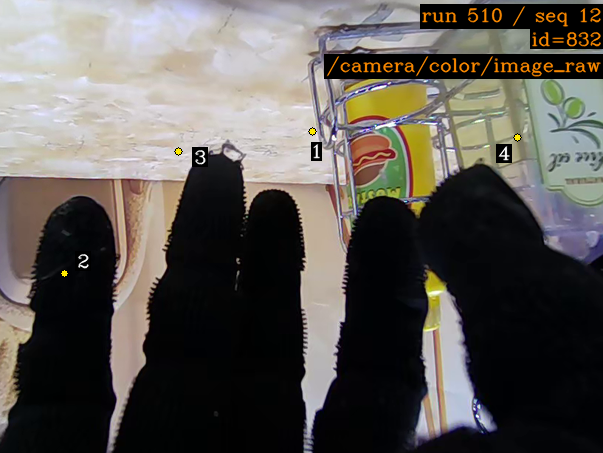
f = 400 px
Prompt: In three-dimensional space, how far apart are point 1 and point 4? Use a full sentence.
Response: Measured in 3D, the distance from point 1 to point 4 is 0.174 m.

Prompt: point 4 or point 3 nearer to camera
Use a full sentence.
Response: Out of point 4 and point 3, closest to the camera is point 4.

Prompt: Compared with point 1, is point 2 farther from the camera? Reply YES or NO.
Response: NO

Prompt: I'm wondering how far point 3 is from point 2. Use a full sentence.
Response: From point 2 to point 3 it is 0.243 m.

